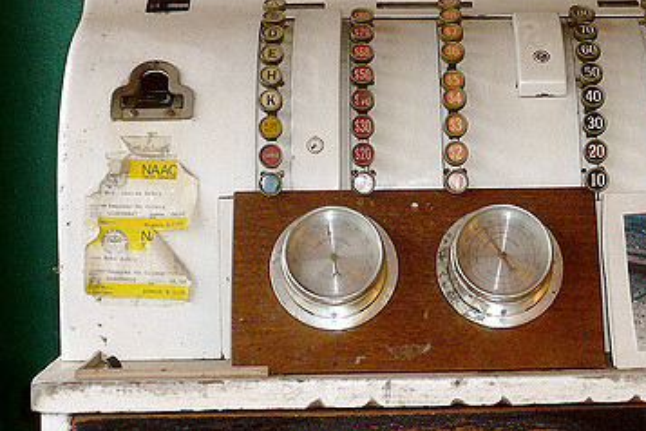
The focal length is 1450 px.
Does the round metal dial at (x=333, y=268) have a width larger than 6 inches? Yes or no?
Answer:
no
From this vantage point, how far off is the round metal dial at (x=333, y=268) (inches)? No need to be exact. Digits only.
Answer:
32
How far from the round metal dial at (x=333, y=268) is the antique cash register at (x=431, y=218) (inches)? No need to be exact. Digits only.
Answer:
3
